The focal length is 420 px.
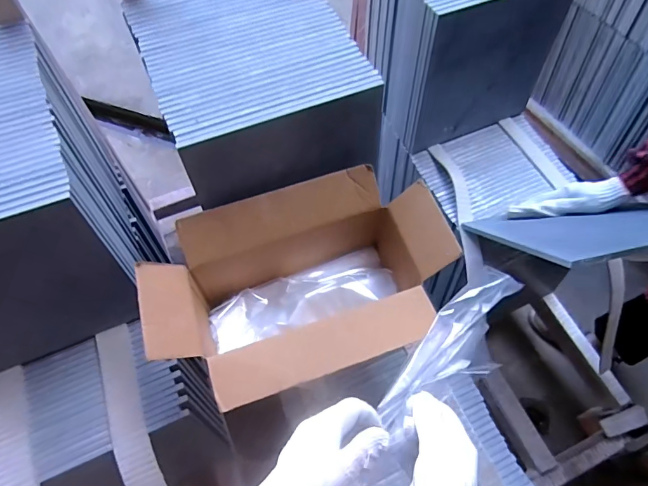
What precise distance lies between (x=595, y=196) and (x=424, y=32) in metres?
0.415

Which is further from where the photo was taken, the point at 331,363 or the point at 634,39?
the point at 634,39

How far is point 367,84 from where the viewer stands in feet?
2.004

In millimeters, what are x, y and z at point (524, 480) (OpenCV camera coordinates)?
(313, 371, 661)

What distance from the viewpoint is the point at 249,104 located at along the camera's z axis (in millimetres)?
598

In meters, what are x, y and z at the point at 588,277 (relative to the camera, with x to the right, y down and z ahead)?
(0.786, 0.103, 1.259)

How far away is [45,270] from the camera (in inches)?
25.92

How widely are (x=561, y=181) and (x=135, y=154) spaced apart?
137.1 cm

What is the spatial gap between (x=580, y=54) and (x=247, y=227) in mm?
1165

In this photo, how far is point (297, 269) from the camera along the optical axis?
0.763 meters

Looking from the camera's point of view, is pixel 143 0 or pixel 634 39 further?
pixel 634 39

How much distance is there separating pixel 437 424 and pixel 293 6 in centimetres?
64.8

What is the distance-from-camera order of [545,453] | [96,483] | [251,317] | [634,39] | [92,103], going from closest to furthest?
[251,317]
[96,483]
[545,453]
[634,39]
[92,103]

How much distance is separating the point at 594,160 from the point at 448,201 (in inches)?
29.85

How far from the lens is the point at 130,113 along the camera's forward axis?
70.61 inches

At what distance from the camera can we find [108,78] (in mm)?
1810

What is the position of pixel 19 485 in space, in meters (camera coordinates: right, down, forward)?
(-0.453, 0.362, 0.632)

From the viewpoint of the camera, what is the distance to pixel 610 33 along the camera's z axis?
1.141 meters

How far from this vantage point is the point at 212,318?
0.695 m

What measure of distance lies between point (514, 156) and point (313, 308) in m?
0.610

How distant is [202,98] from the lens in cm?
59.6

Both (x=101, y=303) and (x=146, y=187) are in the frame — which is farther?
(x=146, y=187)

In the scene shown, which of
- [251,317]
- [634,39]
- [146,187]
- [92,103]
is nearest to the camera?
[251,317]
